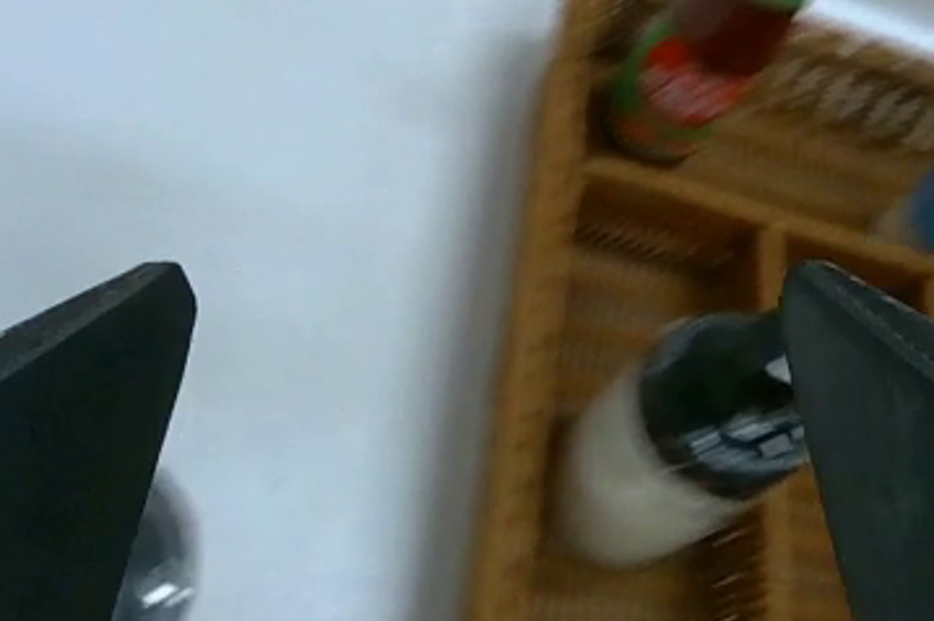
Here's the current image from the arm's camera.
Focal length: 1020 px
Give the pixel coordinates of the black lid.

column 703, row 435

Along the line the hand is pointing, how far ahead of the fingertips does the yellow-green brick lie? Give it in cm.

no yellow-green brick in this image

